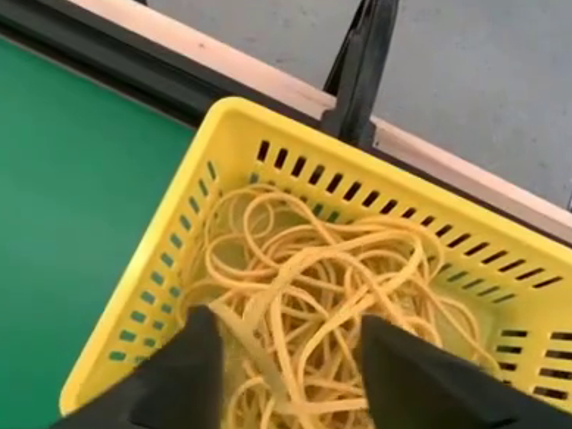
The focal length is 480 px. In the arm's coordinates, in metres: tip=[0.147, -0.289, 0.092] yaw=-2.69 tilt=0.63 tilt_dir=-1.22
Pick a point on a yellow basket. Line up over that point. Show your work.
Yellow basket: pixel (553, 304)
Where the gripper would land: (272, 346)
Offset right in the image ≈ 0.103 m
Offset up in the image ≈ 0.017 m
Image right, in the arm's axes = (cos(yaw), sin(yaw)) = (cos(-2.69), sin(-2.69)) = (-0.900, -0.436)
Image up, in the arm's axes = (-sin(yaw), cos(yaw)) = (0.436, -0.900)
Move = offset right · image right + offset up · image up = 0.103 · (-0.900, -0.436) + 0.017 · (0.436, -0.900) = (-0.085, -0.060) m
New position = tip + move = (0.147, -0.289) + (-0.085, -0.060) = (0.062, -0.349) m
Distance to move = √((-0.085)² + (-0.060)²) = 0.104 m
Lined up already (within 0.02 m)? 0.104 ≥ 0.02, so no
